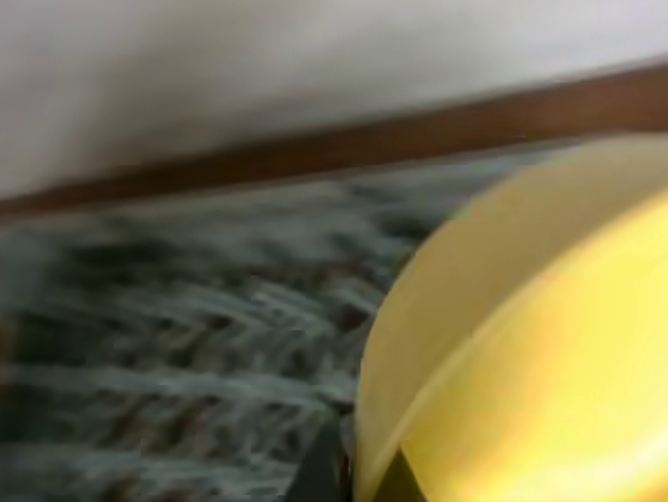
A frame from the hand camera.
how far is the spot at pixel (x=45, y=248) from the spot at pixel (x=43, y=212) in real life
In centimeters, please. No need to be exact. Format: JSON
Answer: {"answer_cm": 15}
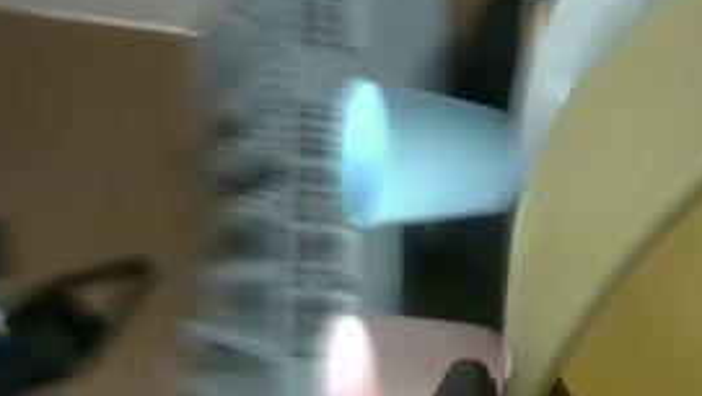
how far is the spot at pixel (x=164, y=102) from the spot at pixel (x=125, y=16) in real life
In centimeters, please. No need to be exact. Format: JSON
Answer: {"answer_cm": 13}
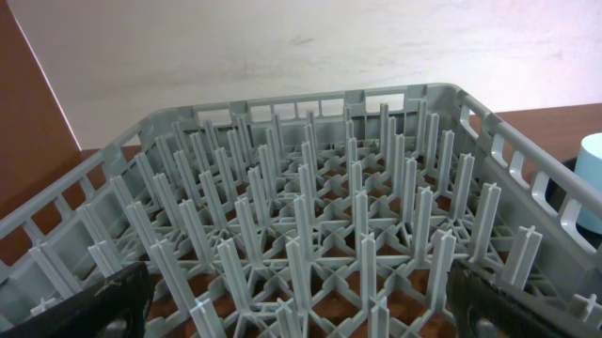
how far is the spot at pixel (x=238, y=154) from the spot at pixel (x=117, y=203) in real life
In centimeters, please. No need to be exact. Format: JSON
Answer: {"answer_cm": 17}
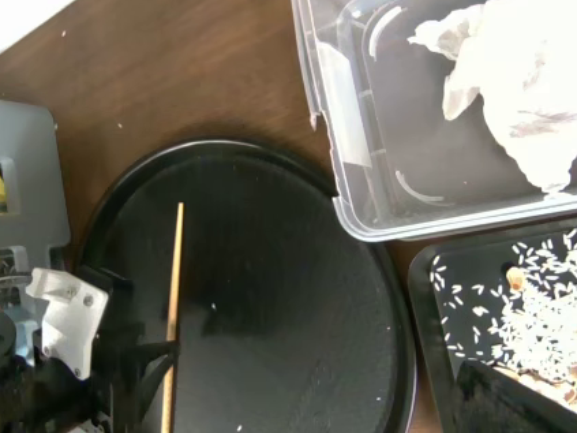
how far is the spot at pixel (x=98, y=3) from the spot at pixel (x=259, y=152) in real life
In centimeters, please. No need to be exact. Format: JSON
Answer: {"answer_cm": 28}
